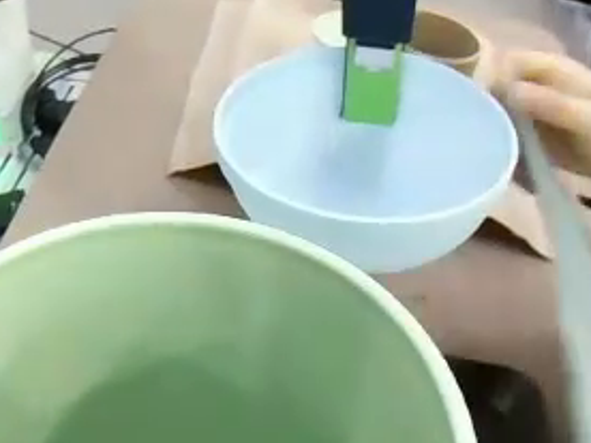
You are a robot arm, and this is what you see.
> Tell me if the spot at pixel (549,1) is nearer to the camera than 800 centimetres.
yes
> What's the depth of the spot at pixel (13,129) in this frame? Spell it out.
ninety-six centimetres
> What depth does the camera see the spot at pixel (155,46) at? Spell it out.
ninety centimetres
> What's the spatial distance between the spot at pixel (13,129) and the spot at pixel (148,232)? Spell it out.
ninety-one centimetres
